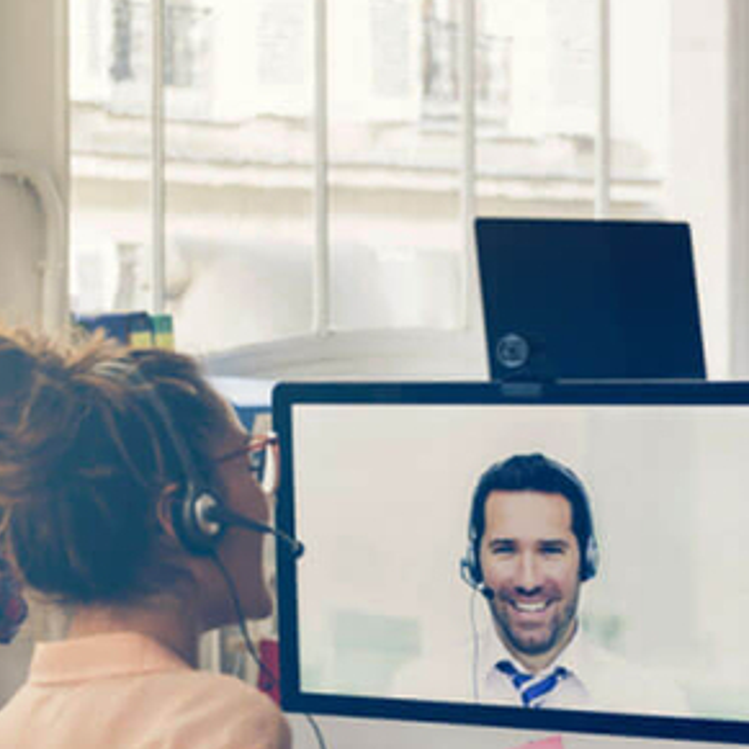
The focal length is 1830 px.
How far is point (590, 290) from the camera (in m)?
2.154
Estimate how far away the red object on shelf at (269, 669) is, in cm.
226.8
